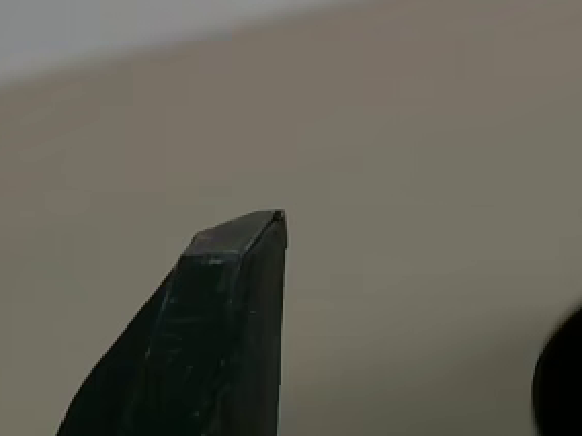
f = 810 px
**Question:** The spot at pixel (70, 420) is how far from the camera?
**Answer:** About 6.8 centimeters.

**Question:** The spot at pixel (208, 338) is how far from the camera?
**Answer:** About 7.1 centimeters.

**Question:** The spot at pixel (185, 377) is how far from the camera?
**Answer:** About 6.8 centimeters.

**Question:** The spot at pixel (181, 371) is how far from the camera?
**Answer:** About 6.9 centimeters.

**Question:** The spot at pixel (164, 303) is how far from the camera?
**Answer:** About 7.5 centimeters.

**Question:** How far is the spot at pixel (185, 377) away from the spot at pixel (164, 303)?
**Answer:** About 0.9 centimeters.

